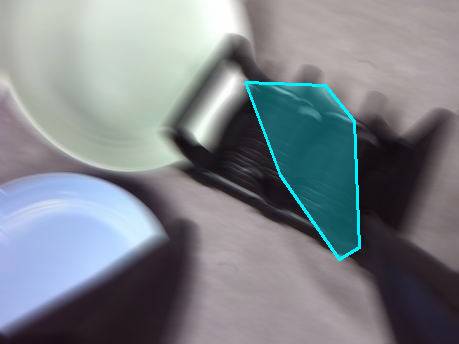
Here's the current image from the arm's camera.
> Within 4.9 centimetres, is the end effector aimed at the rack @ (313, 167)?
no
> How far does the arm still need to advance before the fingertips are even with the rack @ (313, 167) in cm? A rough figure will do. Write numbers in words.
nineteen centimetres
